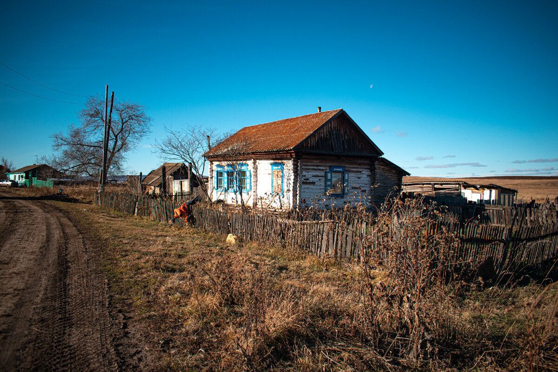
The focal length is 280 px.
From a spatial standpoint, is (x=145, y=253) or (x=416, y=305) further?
(x=145, y=253)

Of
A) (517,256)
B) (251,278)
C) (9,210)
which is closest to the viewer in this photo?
(251,278)

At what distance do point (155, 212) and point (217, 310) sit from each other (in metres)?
10.5

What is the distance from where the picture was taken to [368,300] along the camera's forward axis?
3.97m

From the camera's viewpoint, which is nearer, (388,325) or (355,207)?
(388,325)

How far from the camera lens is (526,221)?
37.5ft

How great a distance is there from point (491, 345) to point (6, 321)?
20.0 ft

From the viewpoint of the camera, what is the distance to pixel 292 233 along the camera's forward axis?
789 centimetres

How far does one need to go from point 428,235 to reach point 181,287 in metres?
4.65

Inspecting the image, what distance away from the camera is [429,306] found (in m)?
3.23

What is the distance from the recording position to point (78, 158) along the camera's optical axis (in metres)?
32.0

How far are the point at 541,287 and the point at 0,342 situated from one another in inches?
345

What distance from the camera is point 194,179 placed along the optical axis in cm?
2458

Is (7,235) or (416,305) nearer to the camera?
(416,305)

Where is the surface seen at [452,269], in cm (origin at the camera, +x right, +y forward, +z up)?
(260, 421, -125)

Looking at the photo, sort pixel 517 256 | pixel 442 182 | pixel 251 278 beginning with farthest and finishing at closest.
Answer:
pixel 442 182, pixel 517 256, pixel 251 278

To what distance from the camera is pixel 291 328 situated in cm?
355

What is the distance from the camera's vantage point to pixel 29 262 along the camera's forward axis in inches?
254

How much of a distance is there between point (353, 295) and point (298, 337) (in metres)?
1.43

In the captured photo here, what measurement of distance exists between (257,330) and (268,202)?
1226 cm

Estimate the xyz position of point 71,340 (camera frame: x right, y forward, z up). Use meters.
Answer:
(-2.52, 3.43, -1.88)

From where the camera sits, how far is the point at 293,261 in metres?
7.11

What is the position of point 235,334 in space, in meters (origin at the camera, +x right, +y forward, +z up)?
(-0.54, 3.49, -1.83)
